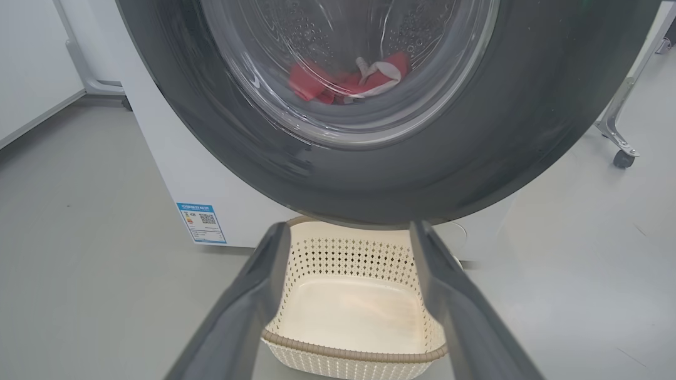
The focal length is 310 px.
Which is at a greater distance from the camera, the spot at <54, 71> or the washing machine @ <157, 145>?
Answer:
The spot at <54, 71>.
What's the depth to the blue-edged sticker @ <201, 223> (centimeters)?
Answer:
About 51.5 cm.
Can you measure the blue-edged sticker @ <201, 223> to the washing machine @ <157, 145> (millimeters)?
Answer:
About 152 mm.
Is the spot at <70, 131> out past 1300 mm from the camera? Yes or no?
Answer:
No.
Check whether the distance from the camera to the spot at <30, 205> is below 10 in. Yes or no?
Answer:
No.
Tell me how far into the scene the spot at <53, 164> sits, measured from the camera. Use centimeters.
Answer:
About 75.3 cm.
